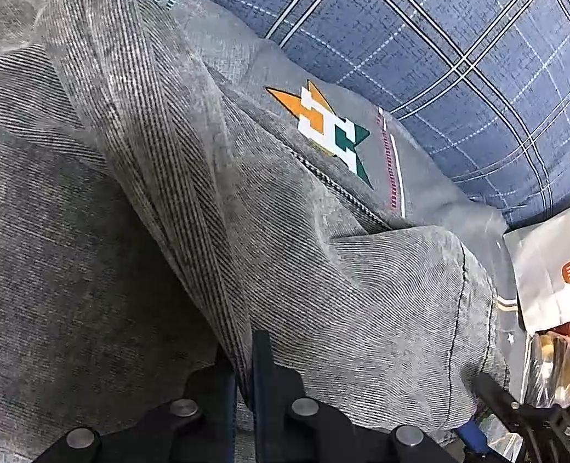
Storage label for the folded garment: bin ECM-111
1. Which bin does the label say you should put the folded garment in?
The label says the folded garment should go in bin ECM-111.
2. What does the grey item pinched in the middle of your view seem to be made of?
It seems to be made of woven fabric that looks like denim.
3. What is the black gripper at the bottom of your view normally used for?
Grasping and holding objects
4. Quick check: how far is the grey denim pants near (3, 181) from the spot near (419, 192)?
311mm
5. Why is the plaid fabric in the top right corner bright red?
The plaid fabric in the top right corner is actually blue, not bright red.
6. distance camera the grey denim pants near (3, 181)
96mm
